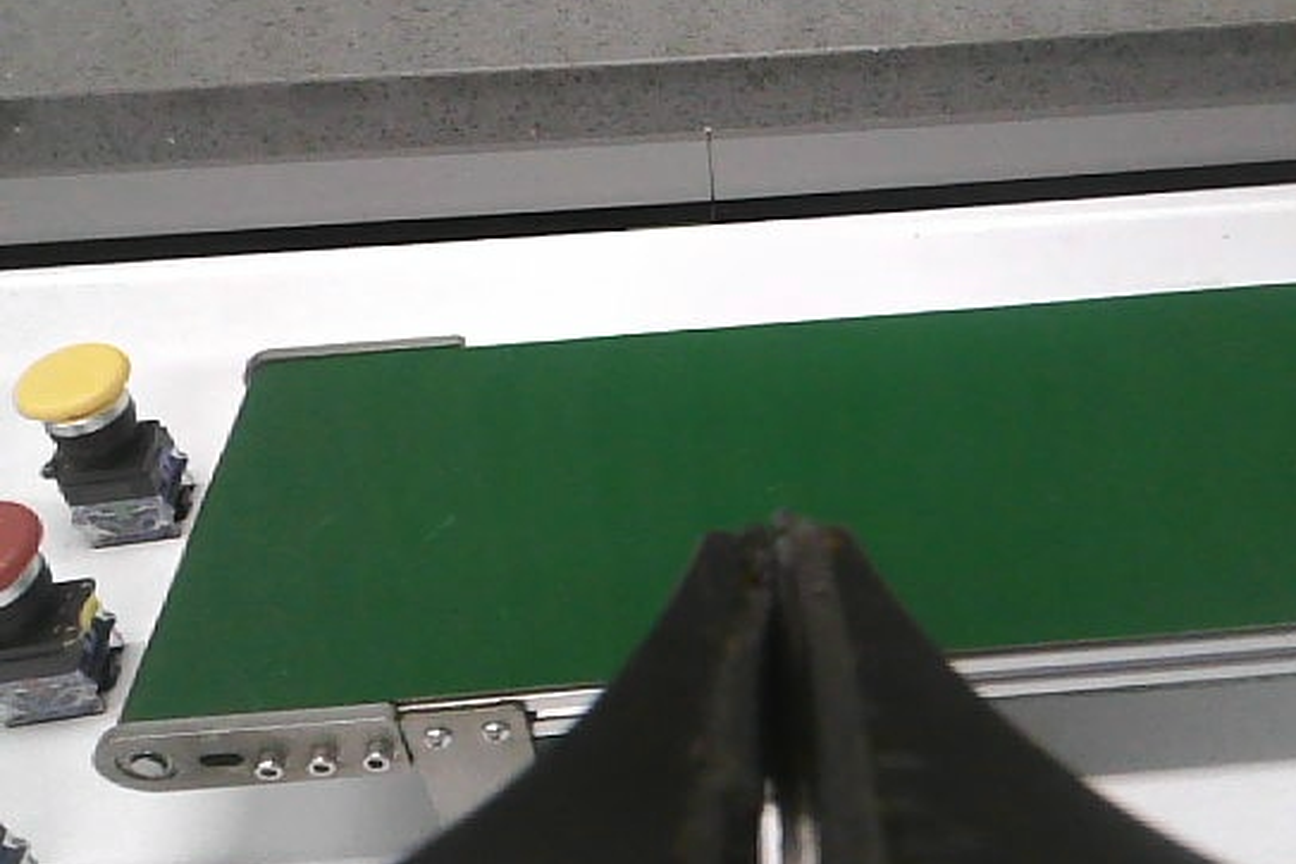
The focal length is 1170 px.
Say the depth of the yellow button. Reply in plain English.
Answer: In camera coordinates, the yellow button has a depth of 416mm.
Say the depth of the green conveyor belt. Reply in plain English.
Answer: In camera coordinates, the green conveyor belt has a depth of 369mm.
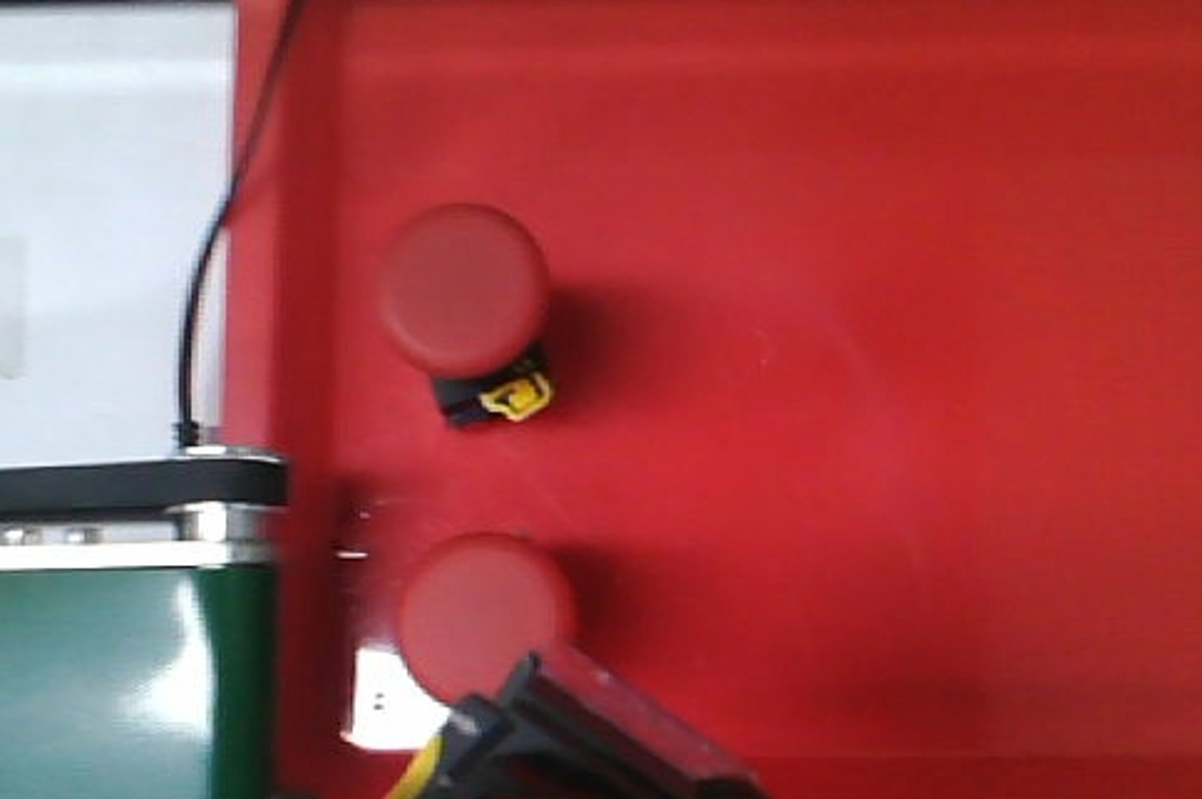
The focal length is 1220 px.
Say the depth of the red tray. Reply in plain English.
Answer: In camera coordinates, the red tray has a depth of 325mm.
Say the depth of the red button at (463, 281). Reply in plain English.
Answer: In camera coordinates, the red button at (463, 281) has a depth of 267mm.
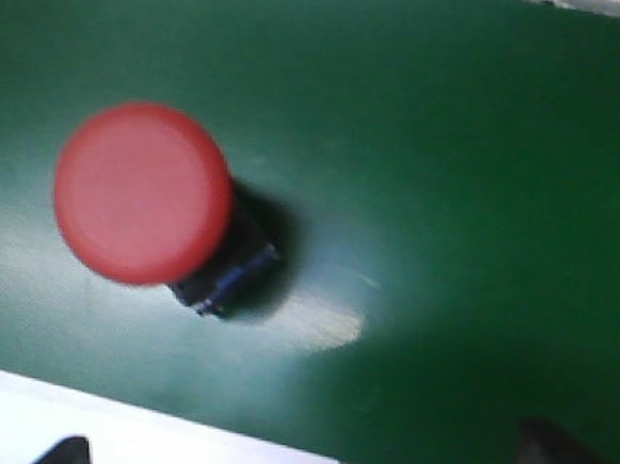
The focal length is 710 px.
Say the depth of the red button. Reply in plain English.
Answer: In camera coordinates, the red button has a depth of 147mm.
